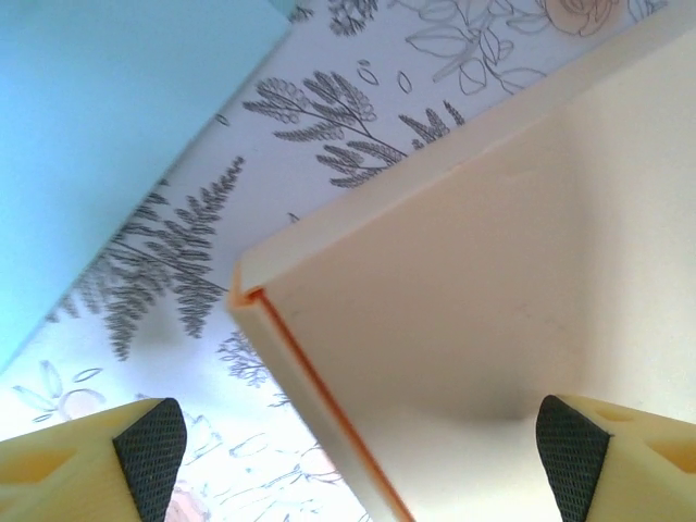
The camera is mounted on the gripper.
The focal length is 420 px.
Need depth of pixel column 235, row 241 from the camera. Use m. 0.112 metres
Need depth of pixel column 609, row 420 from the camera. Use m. 0.077 metres
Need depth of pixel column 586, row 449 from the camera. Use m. 0.075 metres
